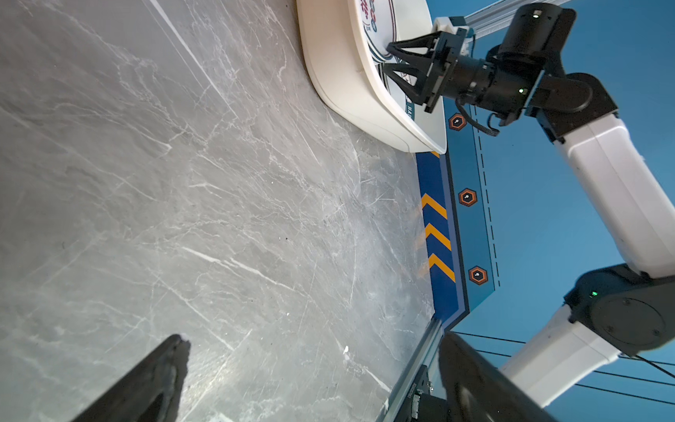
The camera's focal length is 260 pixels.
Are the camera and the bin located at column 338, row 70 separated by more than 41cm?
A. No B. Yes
A. No
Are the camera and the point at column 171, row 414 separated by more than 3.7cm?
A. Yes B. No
A. Yes
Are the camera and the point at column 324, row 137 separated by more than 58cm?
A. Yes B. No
B. No
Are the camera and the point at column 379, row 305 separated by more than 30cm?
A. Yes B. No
A. Yes
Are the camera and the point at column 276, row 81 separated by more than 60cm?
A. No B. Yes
A. No
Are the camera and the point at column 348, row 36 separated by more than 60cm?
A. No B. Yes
A. No
